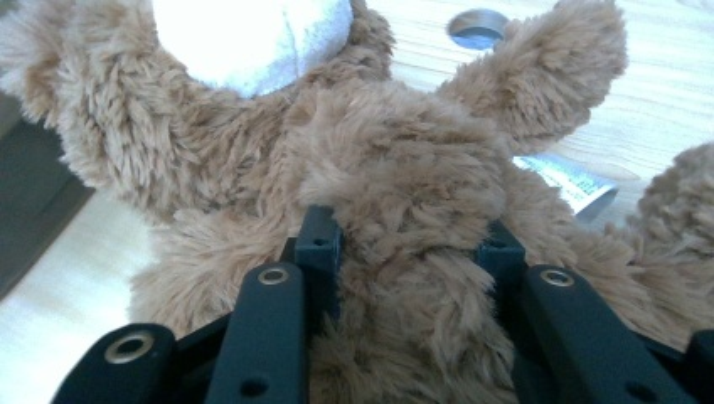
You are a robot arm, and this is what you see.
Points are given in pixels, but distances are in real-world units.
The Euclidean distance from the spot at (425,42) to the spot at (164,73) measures 228 mm.
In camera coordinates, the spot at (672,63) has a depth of 251 mm.
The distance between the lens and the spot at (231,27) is 113 mm.
